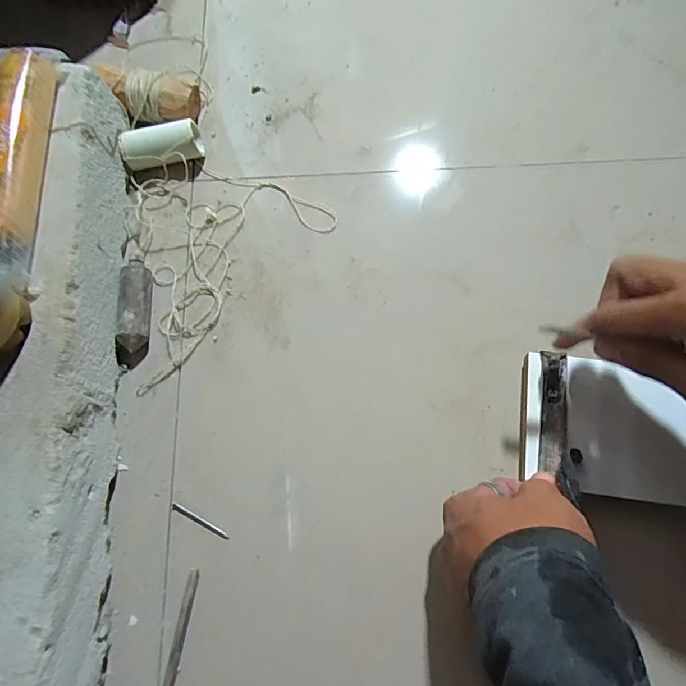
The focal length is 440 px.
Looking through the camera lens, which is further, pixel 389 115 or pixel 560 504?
pixel 389 115

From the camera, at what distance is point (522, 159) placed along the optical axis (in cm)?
39.8

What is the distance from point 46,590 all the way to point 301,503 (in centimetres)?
16.1

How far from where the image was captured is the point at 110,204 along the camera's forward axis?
357 mm

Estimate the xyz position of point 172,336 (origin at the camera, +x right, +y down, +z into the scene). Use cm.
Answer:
(-14.1, -0.5, 36.2)

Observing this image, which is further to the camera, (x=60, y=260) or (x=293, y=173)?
(x=293, y=173)

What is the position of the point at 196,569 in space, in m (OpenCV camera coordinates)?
(-0.104, 0.161, 0.311)

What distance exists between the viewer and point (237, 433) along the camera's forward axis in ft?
1.11

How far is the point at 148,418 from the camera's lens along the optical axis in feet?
1.14

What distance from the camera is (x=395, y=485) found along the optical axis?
33.2 centimetres

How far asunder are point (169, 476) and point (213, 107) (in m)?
0.34

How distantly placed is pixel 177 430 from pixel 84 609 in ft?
0.41

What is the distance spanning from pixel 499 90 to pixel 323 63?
6.78 inches

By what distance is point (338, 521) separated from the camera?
327 millimetres

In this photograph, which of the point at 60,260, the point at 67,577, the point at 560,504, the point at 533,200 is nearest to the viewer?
the point at 560,504

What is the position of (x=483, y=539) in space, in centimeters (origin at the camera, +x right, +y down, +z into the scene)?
(7.5, 10.5, 23.3)

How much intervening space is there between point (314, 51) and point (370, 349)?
0.999ft

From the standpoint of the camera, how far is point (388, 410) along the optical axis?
0.35m

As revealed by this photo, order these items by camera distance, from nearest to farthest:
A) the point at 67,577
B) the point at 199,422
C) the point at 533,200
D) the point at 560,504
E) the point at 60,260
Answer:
1. the point at 560,504
2. the point at 67,577
3. the point at 60,260
4. the point at 199,422
5. the point at 533,200

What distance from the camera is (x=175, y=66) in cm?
43.3

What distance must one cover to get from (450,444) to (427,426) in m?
0.02

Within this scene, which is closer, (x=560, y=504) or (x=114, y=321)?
(x=560, y=504)

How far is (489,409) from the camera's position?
1.120 ft
